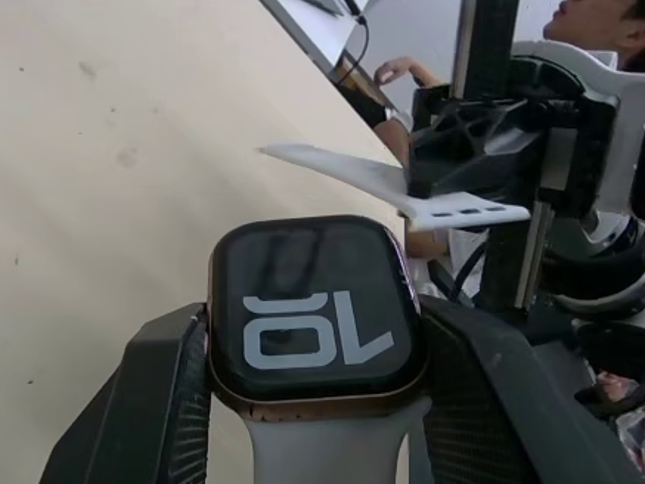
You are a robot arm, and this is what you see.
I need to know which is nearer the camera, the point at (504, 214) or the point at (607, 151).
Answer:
point at (504, 214)
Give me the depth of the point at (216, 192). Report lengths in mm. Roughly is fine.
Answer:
285
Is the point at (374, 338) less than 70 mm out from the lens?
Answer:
no
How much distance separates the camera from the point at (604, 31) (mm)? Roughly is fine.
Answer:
962
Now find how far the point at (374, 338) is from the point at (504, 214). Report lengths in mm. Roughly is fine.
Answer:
61
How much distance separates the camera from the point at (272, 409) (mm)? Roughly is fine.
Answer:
85
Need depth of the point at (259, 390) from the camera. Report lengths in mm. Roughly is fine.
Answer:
84
